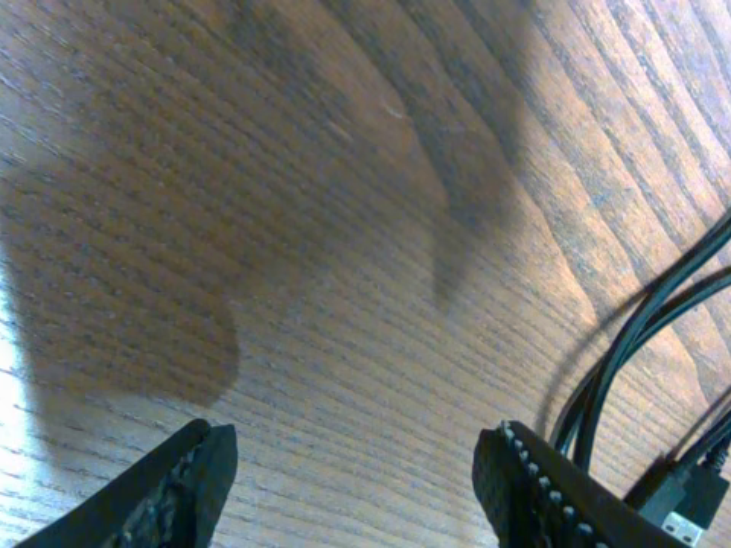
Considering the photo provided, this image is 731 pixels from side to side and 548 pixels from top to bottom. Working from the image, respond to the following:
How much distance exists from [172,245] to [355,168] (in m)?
0.040

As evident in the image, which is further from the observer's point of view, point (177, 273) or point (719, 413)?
point (719, 413)

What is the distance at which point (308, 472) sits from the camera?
0.396ft

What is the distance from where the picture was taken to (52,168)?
0.265 feet

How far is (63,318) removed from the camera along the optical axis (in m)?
0.088

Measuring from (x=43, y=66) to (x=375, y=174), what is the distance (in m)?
0.062

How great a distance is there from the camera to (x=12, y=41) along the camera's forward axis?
7.4 centimetres

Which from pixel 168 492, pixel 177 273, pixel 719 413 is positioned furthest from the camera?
pixel 719 413

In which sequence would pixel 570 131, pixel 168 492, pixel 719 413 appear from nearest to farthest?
pixel 168 492, pixel 570 131, pixel 719 413

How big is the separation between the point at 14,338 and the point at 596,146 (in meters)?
0.138

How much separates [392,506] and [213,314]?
0.252ft

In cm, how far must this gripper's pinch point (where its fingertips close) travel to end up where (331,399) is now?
2.3

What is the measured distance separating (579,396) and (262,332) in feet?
0.349

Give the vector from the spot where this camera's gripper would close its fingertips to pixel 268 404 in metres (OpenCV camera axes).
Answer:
(-0.019, -0.005, 0.016)

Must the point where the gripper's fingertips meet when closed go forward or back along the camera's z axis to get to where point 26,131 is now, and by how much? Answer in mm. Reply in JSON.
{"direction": "back", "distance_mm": 17}

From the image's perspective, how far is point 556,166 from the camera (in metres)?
0.126

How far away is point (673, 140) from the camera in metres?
0.142

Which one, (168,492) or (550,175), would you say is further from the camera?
(550,175)

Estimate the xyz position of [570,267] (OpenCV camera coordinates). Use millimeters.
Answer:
(57, -2, 139)

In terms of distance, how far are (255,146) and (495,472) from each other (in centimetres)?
7.7

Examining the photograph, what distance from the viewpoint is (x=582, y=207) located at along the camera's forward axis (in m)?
0.134

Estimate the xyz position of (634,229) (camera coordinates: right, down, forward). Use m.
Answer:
(0.079, -0.013, 0.146)

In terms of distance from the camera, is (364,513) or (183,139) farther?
(364,513)

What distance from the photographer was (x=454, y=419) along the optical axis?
136 mm

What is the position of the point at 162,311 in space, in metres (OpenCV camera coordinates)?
(-0.039, 0.007, 0.095)

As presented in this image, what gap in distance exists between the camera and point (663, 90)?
0.442ft

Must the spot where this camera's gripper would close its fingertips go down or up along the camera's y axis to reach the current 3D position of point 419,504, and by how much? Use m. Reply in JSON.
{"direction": "down", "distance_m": 0.032}
